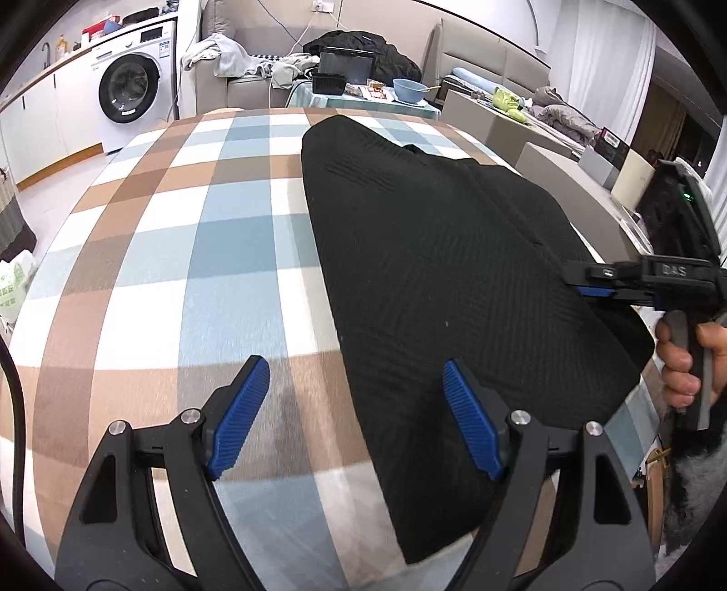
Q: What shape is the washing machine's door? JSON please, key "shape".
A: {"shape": "round"}
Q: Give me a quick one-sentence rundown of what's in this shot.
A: A black cloth lies on a table with a checked tablecloth in a lived-in room, with a gripper's blue-padded jaws in the foreground and a hand holding another gripper device at the right.
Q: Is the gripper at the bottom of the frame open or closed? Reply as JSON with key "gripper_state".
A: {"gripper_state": "open"}
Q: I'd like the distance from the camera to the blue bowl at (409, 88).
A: 1224 mm
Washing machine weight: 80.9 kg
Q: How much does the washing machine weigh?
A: 80.9 kg
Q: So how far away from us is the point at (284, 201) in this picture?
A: 262 mm
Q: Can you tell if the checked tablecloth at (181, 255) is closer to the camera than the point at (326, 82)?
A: yes
